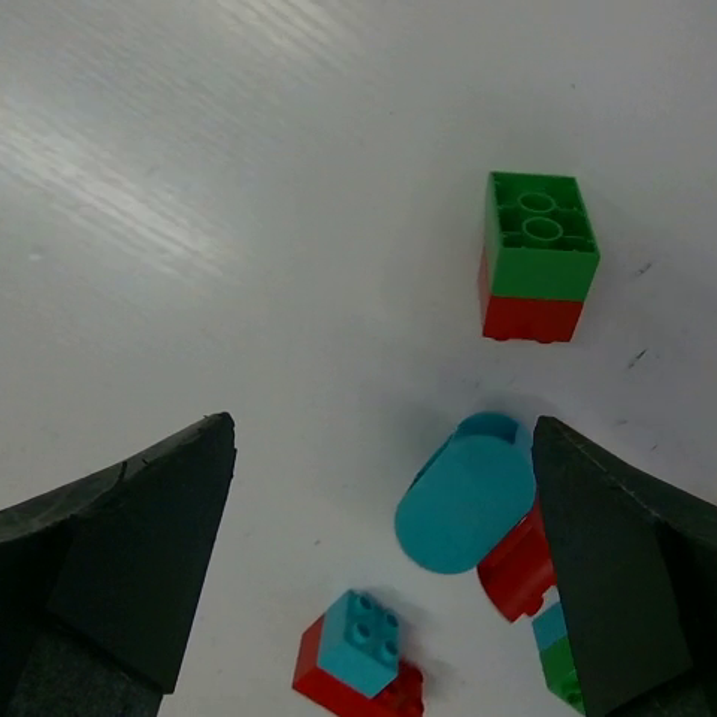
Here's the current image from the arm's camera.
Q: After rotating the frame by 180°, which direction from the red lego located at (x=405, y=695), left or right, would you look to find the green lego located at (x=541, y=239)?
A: left
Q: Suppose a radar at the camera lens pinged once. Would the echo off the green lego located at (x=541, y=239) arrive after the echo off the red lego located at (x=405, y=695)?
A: no
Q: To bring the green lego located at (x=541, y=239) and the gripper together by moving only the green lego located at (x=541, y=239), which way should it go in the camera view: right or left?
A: left
